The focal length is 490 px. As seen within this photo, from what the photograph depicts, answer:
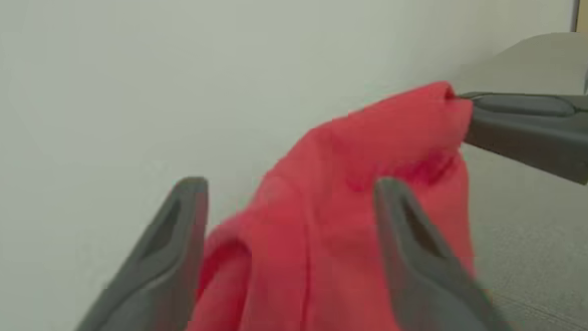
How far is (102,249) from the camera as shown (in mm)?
630

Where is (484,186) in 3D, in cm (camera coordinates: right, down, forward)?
(22.3, 2.4, 57.6)

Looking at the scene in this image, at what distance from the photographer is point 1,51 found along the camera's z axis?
19.23 inches

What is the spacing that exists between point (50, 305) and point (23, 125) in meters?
0.222

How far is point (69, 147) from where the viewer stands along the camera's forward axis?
0.565m

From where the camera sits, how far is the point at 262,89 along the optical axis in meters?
0.752

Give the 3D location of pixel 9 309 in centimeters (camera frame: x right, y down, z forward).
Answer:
(-32.0, 16.2, 56.6)

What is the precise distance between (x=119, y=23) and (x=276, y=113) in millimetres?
295

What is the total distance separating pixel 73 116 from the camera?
55.8 cm

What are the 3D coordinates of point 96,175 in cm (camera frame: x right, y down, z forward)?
(-23.8, 1.1, 59.9)

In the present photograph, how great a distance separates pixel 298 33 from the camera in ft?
2.543

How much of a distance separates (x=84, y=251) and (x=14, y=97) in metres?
0.207

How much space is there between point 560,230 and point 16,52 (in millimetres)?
577

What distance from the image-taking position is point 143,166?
640 mm

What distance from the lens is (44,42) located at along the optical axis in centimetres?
51.5

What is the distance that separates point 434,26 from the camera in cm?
107.5
